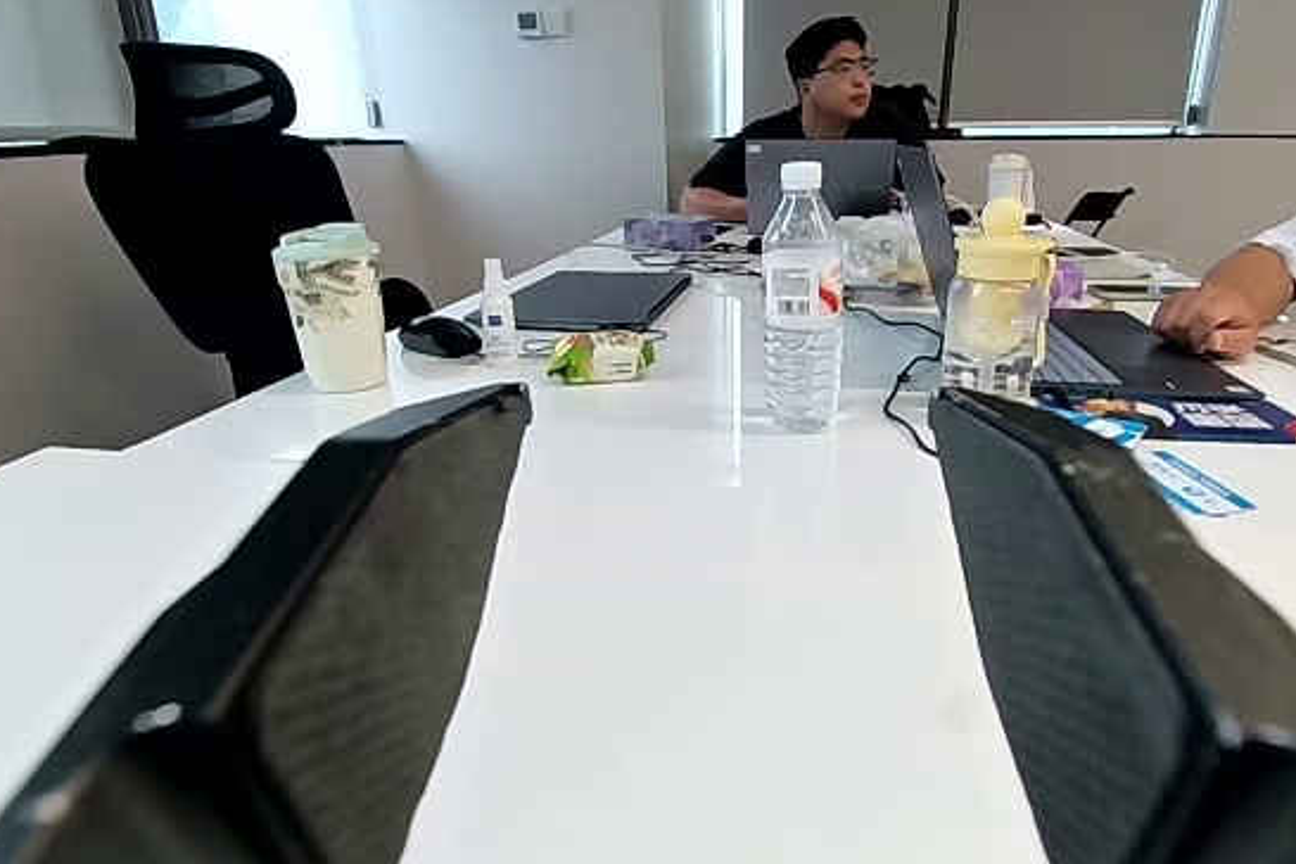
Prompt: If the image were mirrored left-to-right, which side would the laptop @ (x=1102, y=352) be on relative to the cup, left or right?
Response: Left.

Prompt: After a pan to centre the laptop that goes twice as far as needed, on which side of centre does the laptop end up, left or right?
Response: Left.

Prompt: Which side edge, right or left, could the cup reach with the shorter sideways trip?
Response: Left.

